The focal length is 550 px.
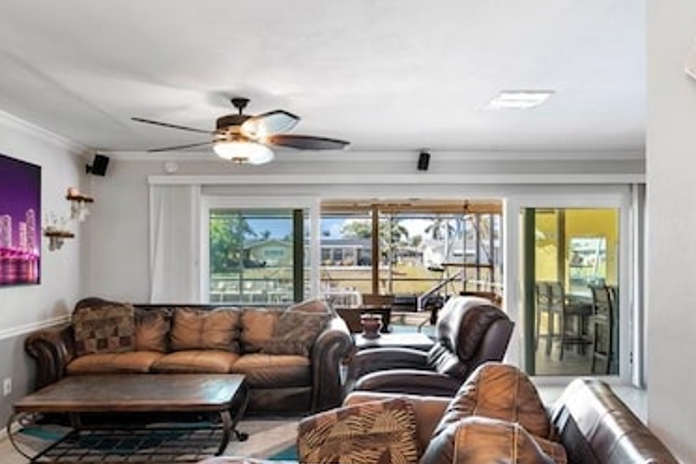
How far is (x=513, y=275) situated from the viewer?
19.1ft

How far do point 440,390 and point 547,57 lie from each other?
2.05 metres

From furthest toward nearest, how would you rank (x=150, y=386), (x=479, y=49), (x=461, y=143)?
(x=461, y=143)
(x=150, y=386)
(x=479, y=49)

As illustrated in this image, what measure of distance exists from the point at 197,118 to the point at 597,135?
3.48 metres

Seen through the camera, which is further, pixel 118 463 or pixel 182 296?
pixel 182 296

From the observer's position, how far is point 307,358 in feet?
15.0

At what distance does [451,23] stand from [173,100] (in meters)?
2.03

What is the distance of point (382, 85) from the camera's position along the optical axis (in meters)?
3.44

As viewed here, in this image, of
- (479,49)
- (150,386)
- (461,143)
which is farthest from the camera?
(461,143)

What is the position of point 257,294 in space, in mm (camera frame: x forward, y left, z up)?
(5811, 978, -674)

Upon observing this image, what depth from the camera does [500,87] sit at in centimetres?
350

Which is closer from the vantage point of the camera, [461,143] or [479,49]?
[479,49]

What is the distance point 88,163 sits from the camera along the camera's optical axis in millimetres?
5451

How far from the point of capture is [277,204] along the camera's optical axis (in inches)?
227

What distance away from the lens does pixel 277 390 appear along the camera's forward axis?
4.41m

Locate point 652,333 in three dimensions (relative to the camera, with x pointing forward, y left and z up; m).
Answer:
(1.57, -0.85, -0.29)

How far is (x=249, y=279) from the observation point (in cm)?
581

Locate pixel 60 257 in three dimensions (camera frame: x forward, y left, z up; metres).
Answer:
(4.93, 2.65, -0.23)

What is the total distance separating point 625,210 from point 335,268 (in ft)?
12.1

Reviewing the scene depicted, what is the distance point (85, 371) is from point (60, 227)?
1.44 m

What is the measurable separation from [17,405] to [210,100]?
2.22 m

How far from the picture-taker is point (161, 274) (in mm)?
5537

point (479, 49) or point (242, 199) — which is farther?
point (242, 199)
